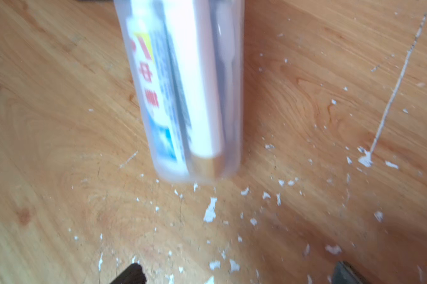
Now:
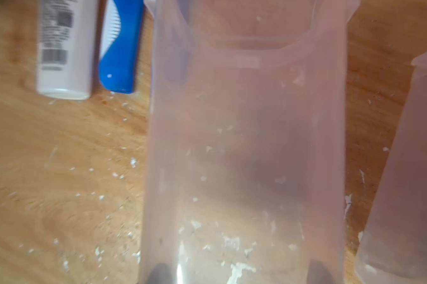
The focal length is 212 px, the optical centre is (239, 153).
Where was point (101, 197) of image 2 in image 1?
[157, 208]
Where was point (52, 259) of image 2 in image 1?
[91, 253]
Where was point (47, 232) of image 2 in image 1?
[97, 224]
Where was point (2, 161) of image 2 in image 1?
[88, 151]
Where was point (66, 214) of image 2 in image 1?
[120, 214]
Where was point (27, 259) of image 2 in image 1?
[68, 244]
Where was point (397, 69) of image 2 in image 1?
out of view
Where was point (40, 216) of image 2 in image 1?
[98, 208]
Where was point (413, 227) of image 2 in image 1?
out of view
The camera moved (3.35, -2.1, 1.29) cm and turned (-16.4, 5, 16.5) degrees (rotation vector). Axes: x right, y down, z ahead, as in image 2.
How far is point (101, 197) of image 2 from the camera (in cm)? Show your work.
Match in image 1: (157, 208)
Lens distortion: small
With the camera's turn undone = (157, 208) rotated by (16.4, -5, -16.5) degrees = (150, 171)
Disparity in x = 150 - 101 = 49 px
Pixels from centre = 150 - 239 = -89 px
Depth = (focal length * move right - pixels from centre * move ahead) / disparity = (212 * 3.35 - (-89) * 1.29) / 49 = (710.2 - (-114.81)) / 49 = 825.01 / 49 = 16.8 cm
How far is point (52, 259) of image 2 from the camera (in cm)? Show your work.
Match in image 1: (91, 253)
Lens distortion: small, but non-square pixels can throw off triangulation
Estimated depth ~ 17.7 cm
